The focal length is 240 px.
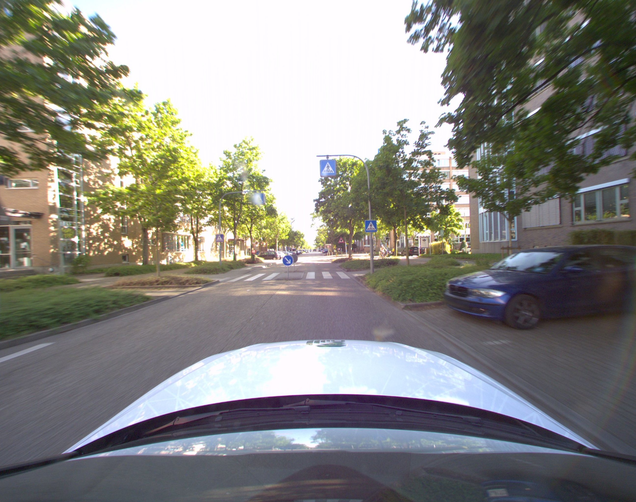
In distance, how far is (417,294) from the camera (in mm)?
6635

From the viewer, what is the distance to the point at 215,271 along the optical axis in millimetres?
17428

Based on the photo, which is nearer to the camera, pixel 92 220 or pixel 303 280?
pixel 303 280

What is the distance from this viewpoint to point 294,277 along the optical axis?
1311 centimetres

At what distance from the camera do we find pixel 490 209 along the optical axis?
1227 centimetres

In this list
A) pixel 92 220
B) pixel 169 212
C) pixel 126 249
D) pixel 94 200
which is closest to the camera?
pixel 169 212

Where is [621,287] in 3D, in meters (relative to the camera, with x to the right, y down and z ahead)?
(5.53, 0.70, 4.39)

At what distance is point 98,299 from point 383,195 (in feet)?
40.7

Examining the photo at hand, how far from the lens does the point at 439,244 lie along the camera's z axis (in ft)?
90.7

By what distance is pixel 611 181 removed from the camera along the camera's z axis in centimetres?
1436

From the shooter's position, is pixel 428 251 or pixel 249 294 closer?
pixel 249 294

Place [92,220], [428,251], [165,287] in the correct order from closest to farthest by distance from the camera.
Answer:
1. [165,287]
2. [92,220]
3. [428,251]

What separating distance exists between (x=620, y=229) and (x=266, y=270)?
21861mm

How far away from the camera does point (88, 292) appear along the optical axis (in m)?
7.33

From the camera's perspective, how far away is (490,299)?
4368mm

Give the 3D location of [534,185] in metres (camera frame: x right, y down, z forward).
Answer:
(9.47, -2.83, 10.64)

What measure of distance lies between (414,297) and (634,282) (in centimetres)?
399

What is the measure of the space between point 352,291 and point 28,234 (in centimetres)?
2511

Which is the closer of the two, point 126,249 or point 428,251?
point 126,249

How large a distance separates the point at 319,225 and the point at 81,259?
2092 inches

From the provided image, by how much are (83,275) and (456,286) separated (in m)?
22.6

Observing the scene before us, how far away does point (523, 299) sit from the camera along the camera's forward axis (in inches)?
166

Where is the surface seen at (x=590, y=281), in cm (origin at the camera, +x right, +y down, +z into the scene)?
(488, 56, 433)
